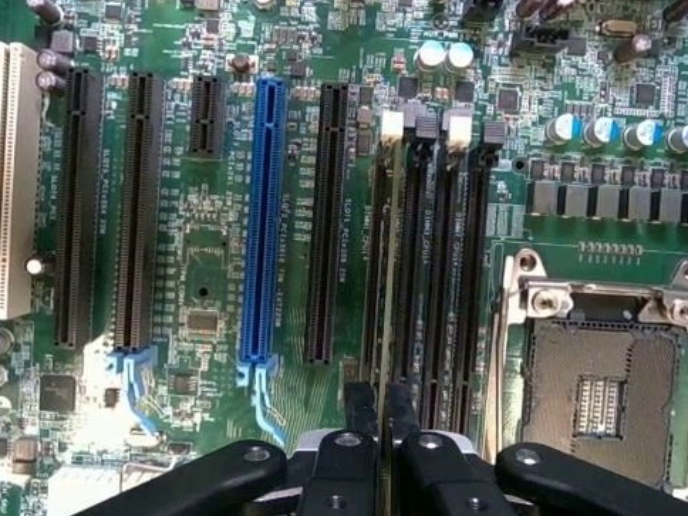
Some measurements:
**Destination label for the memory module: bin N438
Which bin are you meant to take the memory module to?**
The memory module should go to bin N438.

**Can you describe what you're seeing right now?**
I see a green computer motherboard with expansion slots, memory slots and a processor socket, with black gripper fingers reaching in from the bottom edge holding a thin upright piece.

**What distance is the open CPU socket seen at (603, 377) from the camera at? Measure in centimeters. Number only.**
18.9

**How far apart are the black memory sockets seen at (445, 252) and the open CPU socket seen at (603, 377) in real space, point to point? Measure in centimeters. Number only.**
6.8

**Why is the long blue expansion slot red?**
It isn't red; it's blue.

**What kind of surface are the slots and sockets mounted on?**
They are mounted on a green printed circuit board.

